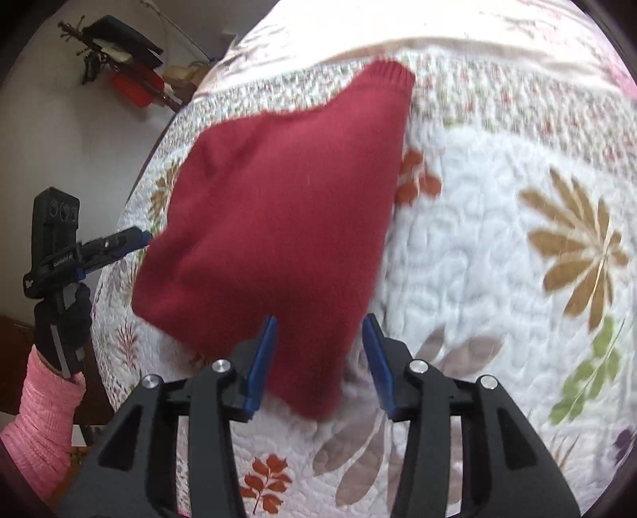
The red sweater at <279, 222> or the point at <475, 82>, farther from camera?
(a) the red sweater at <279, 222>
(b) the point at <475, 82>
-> (b)
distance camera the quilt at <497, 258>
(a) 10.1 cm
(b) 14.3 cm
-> (b)
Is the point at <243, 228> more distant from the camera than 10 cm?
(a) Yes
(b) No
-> (a)
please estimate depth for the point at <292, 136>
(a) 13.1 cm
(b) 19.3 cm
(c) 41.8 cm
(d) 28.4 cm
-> (b)
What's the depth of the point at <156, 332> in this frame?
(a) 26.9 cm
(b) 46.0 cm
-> (a)
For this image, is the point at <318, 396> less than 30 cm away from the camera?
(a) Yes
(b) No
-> (a)
